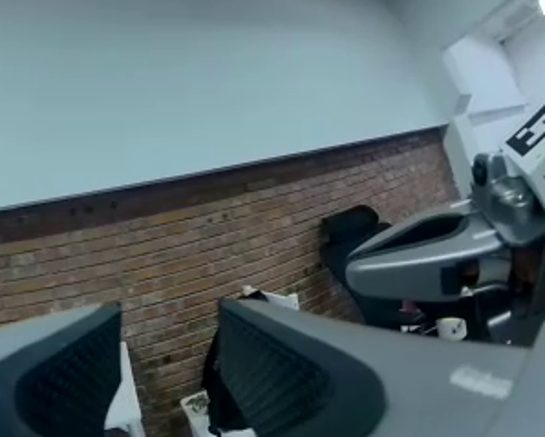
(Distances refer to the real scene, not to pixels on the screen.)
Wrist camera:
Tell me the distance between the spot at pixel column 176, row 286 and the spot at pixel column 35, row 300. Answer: ~648 mm
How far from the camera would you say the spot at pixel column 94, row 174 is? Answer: ~957 mm
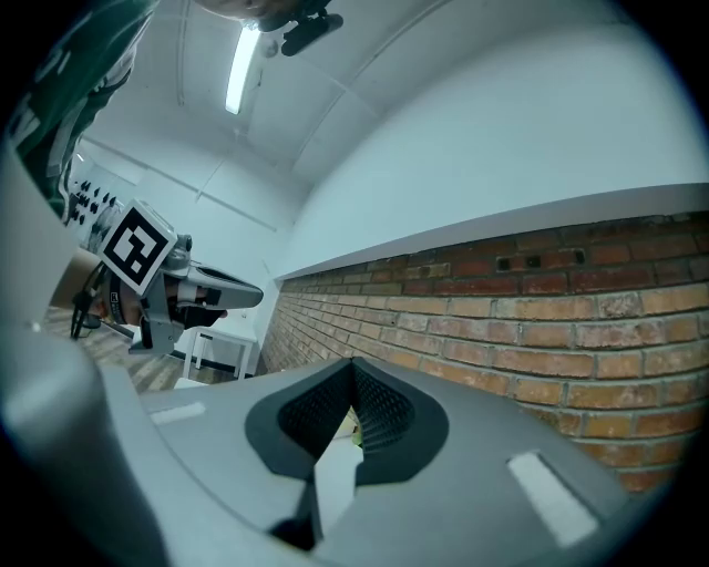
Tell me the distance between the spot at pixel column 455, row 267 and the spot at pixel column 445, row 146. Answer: ~440 mm
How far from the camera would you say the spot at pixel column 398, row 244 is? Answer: ~530 mm
